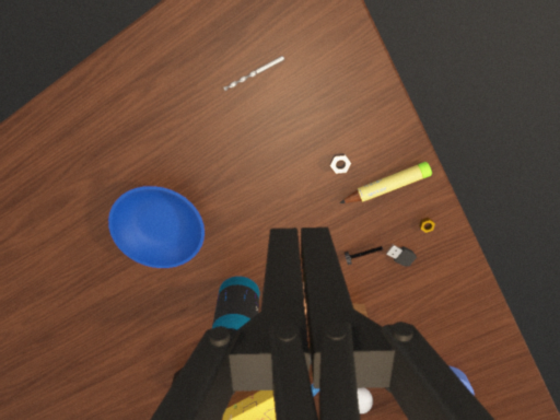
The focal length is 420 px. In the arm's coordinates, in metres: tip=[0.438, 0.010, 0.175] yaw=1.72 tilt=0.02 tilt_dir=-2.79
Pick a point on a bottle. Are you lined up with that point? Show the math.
Bottle: pixel (236, 302)
Going straight down, the gripper lands at: (285, 88)
Gap right in the image ≈ -0.052 m
Gap up in the image ≈ -0.202 m
Image right, in the arm's axes = (cos(yaw), sin(yaw)) = (cos(1.72), sin(1.72)) = (-0.149, 0.989)
Image up, in the arm's axes = (-sin(yaw), cos(yaw)) = (-0.989, -0.149)
Move = gap right × image right + gap up × image up = -0.052 × (-0.149, 0.989) + (-0.202) × (-0.989, -0.149) = (0.208, -0.021) m
Goal = tip + move = (0.438, 0.010) + (0.208, -0.021) = (0.646, -0.011) m
Length of the move = √(0.208² + (-0.021)²) = 0.209 m
Lined up (within 0.02 m)? 0.209 ≥ 0.02, so no
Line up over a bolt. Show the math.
Bolt: pixel (361, 254)
Going straight down, the gripper lands at: (285, 88)
Gap right in the image ≈ 0.078 m
Gap up in the image ≈ -0.169 m
Image right, in the arm's axes = (cos(yaw), sin(yaw)) = (cos(1.72), sin(1.72)) = (-0.149, 0.989)
Image up, in the arm's axes = (-sin(yaw), cos(yaw)) = (-0.989, -0.149)
Move = gap right × image right + gap up × image up = 0.078 × (-0.149, 0.989) + (-0.169) × (-0.989, -0.149) = (0.156, 0.102) m
Goal = tip + move = (0.438, 0.010) + (0.156, 0.102) = (0.594, 0.112) m
Length of the move = √(0.156² + 0.102²) = 0.186 m
Lined up before the move (within 0.02 m)? 0.186 ≥ 0.02, so no
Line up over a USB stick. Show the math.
USB stick: pixel (401, 255)
Going straight down, the gripper lands at: (285, 88)
Gap right in the image ≈ 0.120 m
Gap up in the image ≈ -0.174 m
Image right, in the arm's axes = (cos(yaw), sin(yaw)) = (cos(1.72), sin(1.72)) = (-0.149, 0.989)
Image up, in the arm's axes = (-sin(yaw), cos(yaw)) = (-0.989, -0.149)
Move = gap right × image right + gap up × image up = 0.120 × (-0.149, 0.989) + (-0.174) × (-0.989, -0.149) = (0.154, 0.145) m
Goal = tip + move = (0.438, 0.010) + (0.154, 0.145) = (0.592, 0.155) m
Length of the move = √(0.154² + 0.145²) = 0.212 m
Lined up before the move (within 0.02 m)? 0.212 ≥ 0.02, so no
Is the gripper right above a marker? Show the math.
Marker: pixel (389, 183)
Going straight down, the gripper lands at: (285, 88)
Gap right in the image ≈ 0.098 m
Gap up in the image ≈ -0.088 m
Image right, in the arm's axes = (cos(yaw), sin(yaw)) = (cos(1.72), sin(1.72)) = (-0.149, 0.989)
Image up, in the arm's axes = (-sin(yaw), cos(yaw)) = (-0.989, -0.149)
Move = gap right × image right + gap up × image up = 0.098 × (-0.149, 0.989) + (-0.088) × (-0.989, -0.149) = (0.072, 0.110) m
Goal = tip + move = (0.438, 0.010) + (0.072, 0.110) = (0.510, 0.120) m
Length of the move = √(0.072² + 0.110²) = 0.131 m
Lined up (within 0.02 m)? 0.131 ≥ 0.02, so no
